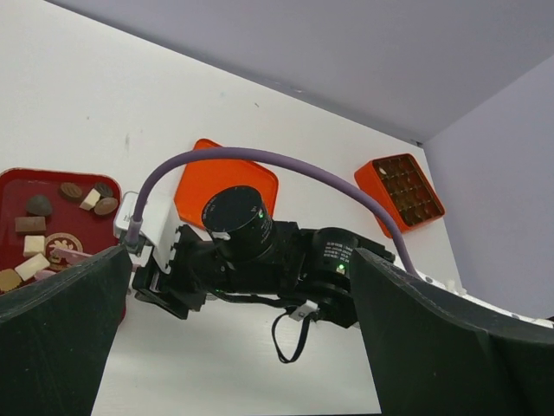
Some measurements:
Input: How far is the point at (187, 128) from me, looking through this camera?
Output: 724 millimeters
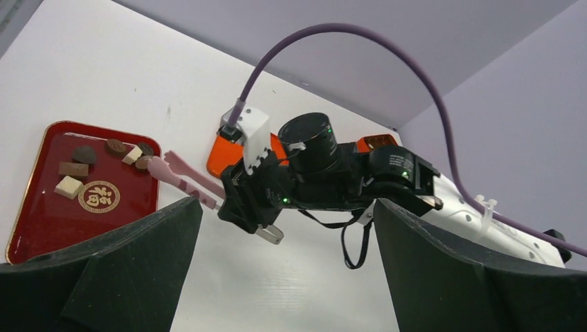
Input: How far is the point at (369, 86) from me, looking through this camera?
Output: 1010 millimeters
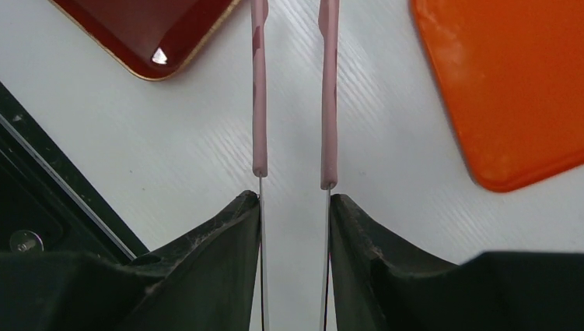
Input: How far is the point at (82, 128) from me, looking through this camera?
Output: 286 millimeters
